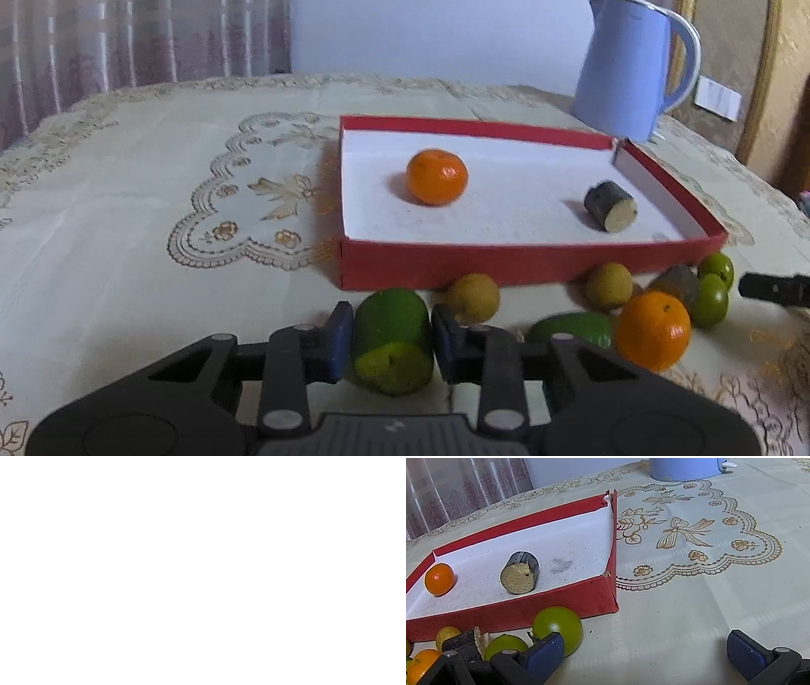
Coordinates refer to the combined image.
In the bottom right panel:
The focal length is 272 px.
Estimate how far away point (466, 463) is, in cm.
97.0
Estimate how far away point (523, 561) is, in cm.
23.6
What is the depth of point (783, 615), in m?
0.17
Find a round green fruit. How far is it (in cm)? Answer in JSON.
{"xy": [558, 624], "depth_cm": 16.1}
